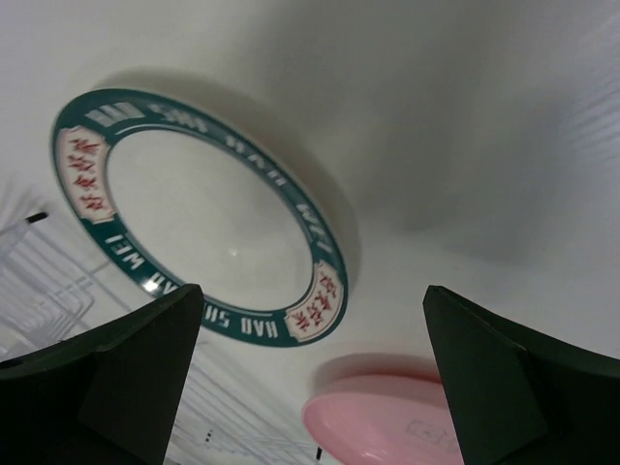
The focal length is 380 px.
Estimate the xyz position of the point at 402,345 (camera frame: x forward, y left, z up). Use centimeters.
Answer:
(22.8, -5.1, -6.5)

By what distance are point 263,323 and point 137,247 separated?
101 millimetres

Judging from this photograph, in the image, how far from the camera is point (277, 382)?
341 mm

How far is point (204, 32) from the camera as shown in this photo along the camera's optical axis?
14.3 cm

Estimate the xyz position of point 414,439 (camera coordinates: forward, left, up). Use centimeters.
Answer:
(31.1, -8.0, -16.6)

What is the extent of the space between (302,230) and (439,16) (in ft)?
0.35

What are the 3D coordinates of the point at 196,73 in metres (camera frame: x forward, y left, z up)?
(0.156, 0.050, 0.068)

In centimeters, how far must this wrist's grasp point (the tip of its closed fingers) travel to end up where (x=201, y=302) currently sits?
4.3

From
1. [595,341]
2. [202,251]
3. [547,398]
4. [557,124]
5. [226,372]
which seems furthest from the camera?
[226,372]

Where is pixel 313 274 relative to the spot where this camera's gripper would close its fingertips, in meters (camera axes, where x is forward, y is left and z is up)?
(0.062, -0.001, 0.001)

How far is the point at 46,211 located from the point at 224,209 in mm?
176

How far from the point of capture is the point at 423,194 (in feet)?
0.50

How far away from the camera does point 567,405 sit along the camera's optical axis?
0.212 feet

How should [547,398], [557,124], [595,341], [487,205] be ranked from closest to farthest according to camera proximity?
[547,398], [557,124], [487,205], [595,341]

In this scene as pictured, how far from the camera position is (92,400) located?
0.251 feet

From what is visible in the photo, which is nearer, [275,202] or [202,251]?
[275,202]

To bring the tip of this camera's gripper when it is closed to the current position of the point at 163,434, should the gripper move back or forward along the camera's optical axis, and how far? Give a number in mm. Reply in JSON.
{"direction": "back", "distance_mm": 37}

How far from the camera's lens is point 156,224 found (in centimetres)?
24.0

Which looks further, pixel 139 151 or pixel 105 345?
pixel 139 151

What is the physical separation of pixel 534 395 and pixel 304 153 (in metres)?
0.12

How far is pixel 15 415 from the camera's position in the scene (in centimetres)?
5.7

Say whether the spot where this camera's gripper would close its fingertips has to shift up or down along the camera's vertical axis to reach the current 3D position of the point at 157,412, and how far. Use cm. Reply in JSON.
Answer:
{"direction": "down", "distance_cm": 2.8}

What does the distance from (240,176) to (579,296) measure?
0.522 ft

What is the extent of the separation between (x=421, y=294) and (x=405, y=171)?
72mm

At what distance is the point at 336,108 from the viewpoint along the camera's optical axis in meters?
0.14

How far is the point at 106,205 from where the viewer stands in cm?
23.8

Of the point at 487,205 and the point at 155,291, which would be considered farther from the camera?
the point at 155,291
